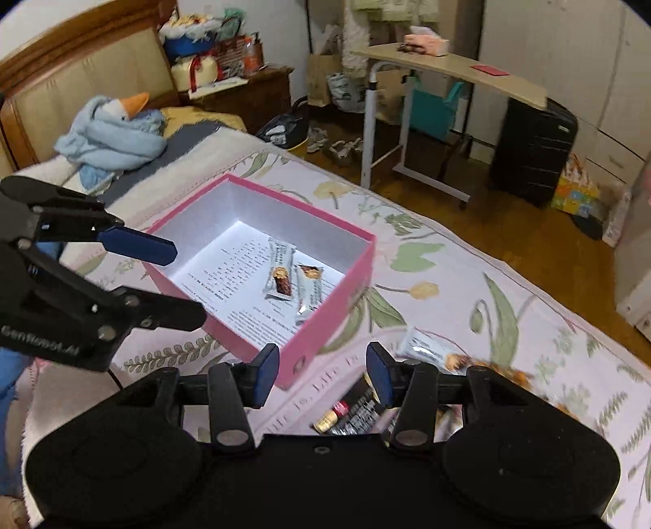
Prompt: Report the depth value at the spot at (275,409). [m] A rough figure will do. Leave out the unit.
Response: 0.35

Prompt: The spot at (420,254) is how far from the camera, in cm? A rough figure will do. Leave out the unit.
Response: 49

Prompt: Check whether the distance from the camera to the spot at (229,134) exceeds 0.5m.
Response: yes

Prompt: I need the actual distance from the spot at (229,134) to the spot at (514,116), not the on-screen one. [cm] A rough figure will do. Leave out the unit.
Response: 120

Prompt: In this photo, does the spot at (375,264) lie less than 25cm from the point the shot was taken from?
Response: no

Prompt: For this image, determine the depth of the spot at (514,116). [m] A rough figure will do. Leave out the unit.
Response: 1.01

